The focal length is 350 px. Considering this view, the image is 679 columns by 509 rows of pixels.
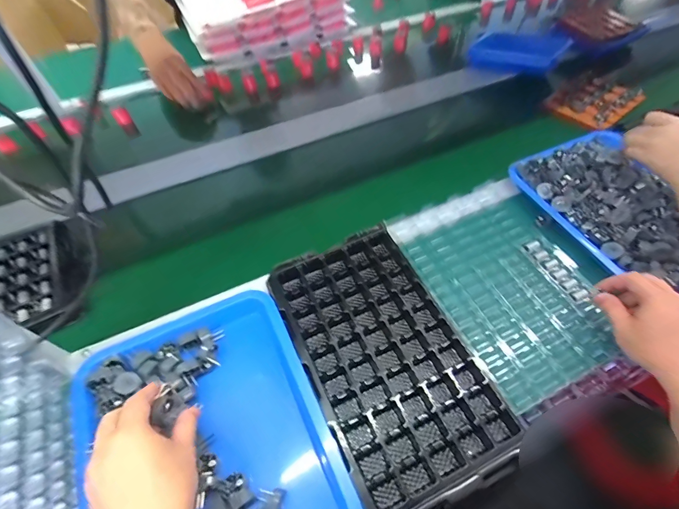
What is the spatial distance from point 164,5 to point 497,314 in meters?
1.241

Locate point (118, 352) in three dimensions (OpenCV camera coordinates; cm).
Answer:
(-28.6, 12.9, 46.4)

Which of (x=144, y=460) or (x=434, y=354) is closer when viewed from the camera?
(x=144, y=460)

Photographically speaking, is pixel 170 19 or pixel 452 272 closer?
pixel 452 272

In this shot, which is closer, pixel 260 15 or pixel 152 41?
pixel 152 41

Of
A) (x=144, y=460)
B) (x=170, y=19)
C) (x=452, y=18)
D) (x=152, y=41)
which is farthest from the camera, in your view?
(x=452, y=18)

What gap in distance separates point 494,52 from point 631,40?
1.357 ft

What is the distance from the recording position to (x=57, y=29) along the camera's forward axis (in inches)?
57.78

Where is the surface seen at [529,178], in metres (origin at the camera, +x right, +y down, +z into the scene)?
(0.342, -0.136, 0.631)

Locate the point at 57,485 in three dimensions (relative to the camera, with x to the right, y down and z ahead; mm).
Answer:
(-280, 231, 354)

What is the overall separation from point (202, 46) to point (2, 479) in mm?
1038

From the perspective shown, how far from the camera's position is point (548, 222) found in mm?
578

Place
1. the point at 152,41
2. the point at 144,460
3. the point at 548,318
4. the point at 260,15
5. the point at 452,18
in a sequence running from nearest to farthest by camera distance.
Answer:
the point at 144,460 < the point at 548,318 < the point at 152,41 < the point at 260,15 < the point at 452,18

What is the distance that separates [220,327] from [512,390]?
40.0cm

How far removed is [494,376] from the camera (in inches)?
17.97

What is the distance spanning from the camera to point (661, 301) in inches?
16.08

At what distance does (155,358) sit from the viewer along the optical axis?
47.1cm

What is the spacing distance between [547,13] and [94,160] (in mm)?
1514

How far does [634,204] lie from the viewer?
1.820 feet

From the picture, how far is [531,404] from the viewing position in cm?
42.9

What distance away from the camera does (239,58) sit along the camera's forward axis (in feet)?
3.356

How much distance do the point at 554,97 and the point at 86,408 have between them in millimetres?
1063

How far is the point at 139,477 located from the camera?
0.302 metres
